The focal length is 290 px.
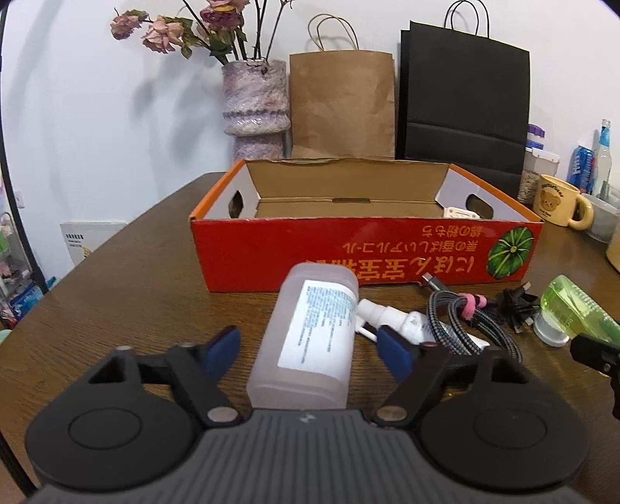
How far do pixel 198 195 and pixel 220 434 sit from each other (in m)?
0.513

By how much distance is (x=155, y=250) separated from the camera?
322 millimetres

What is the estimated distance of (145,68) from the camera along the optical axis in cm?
55.2

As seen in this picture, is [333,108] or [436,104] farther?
[333,108]

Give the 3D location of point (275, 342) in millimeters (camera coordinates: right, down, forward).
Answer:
(-14, 35, 118)

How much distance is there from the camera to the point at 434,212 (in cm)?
41.7

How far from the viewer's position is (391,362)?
0.391 ft

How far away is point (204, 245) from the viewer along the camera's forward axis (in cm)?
22.2

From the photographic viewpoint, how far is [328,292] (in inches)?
5.61

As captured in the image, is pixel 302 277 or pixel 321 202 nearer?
pixel 302 277

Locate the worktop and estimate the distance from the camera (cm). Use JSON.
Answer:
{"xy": [116, 310], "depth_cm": 22.5}

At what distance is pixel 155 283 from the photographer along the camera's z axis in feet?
0.863

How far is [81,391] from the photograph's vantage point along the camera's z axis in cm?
5.3

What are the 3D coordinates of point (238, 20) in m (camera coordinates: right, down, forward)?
(-0.117, -0.399, 0.351)

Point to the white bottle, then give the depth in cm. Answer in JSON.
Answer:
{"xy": [310, 333], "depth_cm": 12.0}

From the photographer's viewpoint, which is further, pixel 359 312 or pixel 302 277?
pixel 359 312

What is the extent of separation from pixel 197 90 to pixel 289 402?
28.28 inches

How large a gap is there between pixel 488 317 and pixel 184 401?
220 mm

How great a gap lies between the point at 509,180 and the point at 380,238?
444 millimetres
